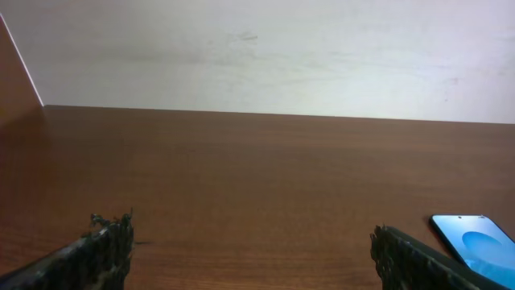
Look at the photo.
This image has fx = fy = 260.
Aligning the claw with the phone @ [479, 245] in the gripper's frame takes 25.4 centimetres to the right and 16.1 centimetres down.
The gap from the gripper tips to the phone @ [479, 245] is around 33.4 centimetres.
